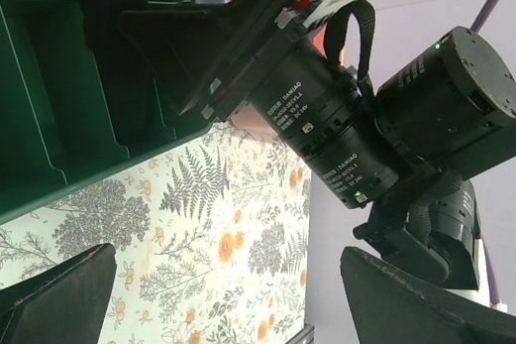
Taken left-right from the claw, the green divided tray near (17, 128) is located 0.139 m to the left.
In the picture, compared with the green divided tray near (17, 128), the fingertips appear lower.
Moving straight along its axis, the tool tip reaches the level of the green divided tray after 0.117 m.
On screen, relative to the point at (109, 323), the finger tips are higher.
